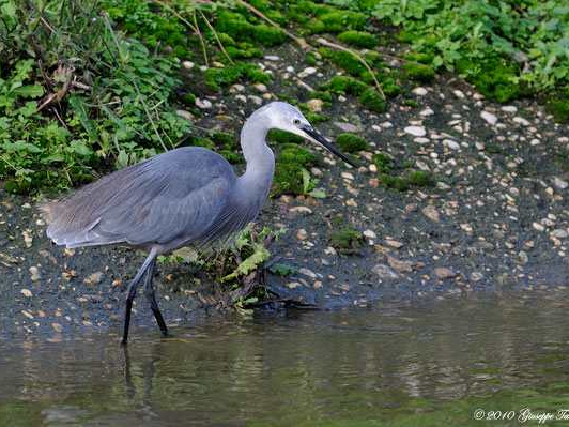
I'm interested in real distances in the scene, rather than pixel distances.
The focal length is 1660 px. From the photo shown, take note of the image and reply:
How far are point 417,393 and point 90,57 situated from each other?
6.95 metres

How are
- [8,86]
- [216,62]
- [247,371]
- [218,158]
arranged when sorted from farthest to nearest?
[216,62], [8,86], [218,158], [247,371]

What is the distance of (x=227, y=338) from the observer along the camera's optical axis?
11115 millimetres

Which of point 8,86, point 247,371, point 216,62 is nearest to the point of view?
point 247,371

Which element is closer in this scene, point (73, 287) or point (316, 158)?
point (73, 287)

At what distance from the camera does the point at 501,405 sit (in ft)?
27.8

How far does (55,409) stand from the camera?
27.0 feet

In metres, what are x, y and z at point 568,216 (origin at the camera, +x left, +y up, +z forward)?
(-2.80, -0.03, 16.33)

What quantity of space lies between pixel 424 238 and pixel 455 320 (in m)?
3.02

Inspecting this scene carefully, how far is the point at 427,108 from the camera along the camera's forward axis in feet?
60.3

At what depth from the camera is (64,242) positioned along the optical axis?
38.5ft

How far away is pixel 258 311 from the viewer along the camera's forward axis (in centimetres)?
1258

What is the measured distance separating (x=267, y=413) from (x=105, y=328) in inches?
148

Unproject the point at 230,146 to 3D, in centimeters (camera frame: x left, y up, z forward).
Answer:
(52, 65, 1586)

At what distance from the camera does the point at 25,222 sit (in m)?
13.2

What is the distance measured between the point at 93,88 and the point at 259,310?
10.3 feet

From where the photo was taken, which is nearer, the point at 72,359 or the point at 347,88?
the point at 72,359

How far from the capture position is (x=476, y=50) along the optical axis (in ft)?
64.3

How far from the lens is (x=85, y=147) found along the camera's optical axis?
45.6 feet

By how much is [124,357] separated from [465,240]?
5.68 meters

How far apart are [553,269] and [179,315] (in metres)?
4.15

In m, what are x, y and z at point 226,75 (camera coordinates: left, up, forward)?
(0.62, 1.47, 17.64)

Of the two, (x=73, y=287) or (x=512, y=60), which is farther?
(x=512, y=60)
